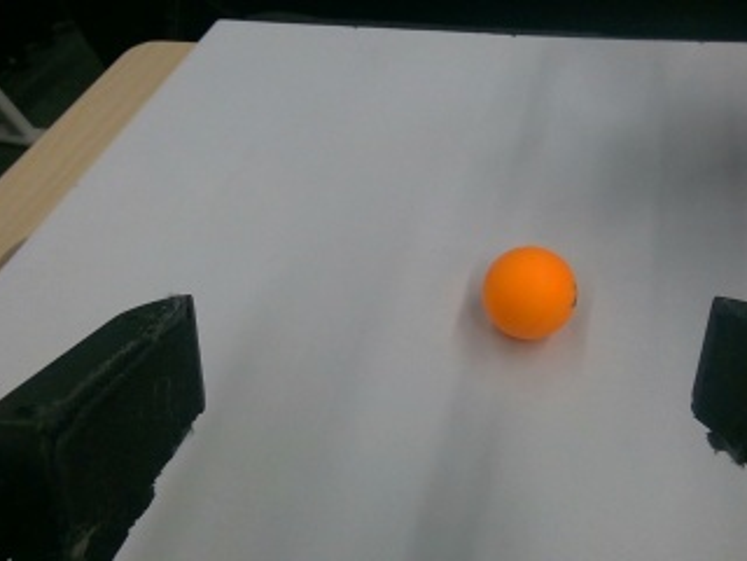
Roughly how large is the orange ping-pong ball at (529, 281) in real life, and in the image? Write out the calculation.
True size ≈ 3.9 cm
Edges: (529, 246), (529, 340)
Size in pixels = 340 - 246 = 94 px
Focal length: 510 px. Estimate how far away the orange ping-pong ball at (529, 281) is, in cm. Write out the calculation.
Depth = focal length × true size / size in pixels = 510 × 3.9 / 94 = 21.2 cm
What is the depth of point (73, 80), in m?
1.704
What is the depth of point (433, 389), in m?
0.224
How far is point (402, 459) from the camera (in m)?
0.208
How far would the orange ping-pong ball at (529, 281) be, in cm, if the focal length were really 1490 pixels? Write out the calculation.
Depth = focal length × true size / size in pixels = 1490 × 3.9 / 94 = 61.8 cm
